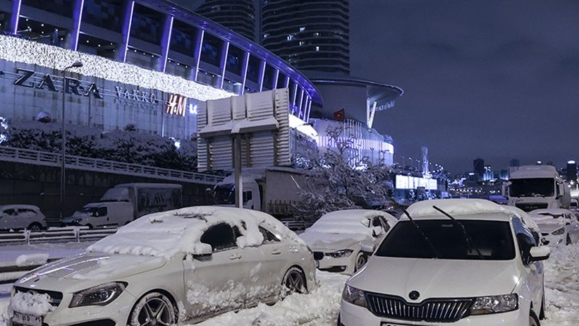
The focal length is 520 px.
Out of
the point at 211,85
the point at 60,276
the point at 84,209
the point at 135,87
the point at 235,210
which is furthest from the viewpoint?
the point at 211,85

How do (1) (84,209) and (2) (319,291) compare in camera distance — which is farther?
(1) (84,209)

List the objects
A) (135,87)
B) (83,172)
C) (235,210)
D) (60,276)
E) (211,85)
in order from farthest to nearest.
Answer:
(211,85) > (135,87) > (83,172) > (235,210) > (60,276)

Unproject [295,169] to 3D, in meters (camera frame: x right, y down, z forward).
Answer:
(0.39, 0.45, 34.79)

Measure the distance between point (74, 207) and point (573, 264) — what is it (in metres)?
32.7

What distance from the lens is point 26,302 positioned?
5.83 meters

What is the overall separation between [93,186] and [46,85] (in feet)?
48.7

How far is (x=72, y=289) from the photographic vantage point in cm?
570

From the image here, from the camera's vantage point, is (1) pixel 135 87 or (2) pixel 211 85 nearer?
(1) pixel 135 87

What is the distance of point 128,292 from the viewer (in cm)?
596

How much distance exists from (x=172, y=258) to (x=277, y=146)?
8225 mm

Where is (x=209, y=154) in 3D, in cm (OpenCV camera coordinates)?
(-252, -27, 1605)

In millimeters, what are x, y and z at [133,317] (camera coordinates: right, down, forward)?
(-1825, 1810, 5928)

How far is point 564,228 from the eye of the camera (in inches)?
758

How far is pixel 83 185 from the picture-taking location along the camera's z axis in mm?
37964

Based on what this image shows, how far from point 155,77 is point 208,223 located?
5359 cm

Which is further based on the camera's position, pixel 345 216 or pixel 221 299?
pixel 345 216

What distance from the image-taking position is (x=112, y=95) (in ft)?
175

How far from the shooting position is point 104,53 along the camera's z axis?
55.3m

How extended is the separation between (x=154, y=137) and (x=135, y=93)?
732cm

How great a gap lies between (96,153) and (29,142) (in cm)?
555

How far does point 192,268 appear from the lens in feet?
22.2

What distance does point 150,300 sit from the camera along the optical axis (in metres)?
6.21
